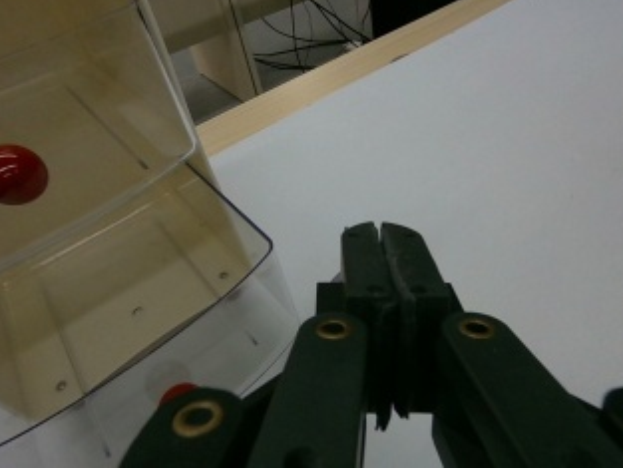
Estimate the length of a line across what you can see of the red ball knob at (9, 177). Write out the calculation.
Real span ≈ 1.7 cm
Edges: (9, 144), (9, 204)
Apparent span = 204 - 144 = 60 px
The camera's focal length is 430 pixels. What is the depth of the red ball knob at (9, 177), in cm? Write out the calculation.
Distance = focal length * real span / apparent span = 430 * 1.7 / 60 = 12.2 cm
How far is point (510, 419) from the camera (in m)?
0.052
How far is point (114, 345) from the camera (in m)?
0.224
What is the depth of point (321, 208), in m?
0.307
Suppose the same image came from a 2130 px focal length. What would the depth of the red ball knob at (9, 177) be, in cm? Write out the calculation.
Distance = focal length * real span / apparent span = 2130 * 1.7 / 60 = 60.4 cm
